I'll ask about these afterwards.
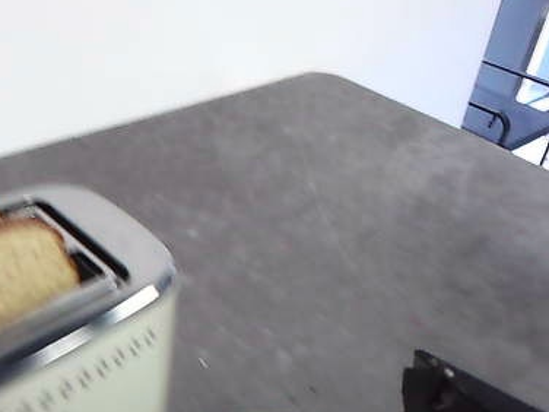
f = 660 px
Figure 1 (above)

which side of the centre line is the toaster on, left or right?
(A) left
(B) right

(A)

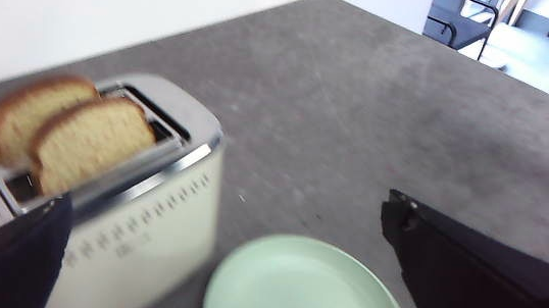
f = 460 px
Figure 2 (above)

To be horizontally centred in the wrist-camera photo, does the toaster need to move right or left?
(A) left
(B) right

(B)

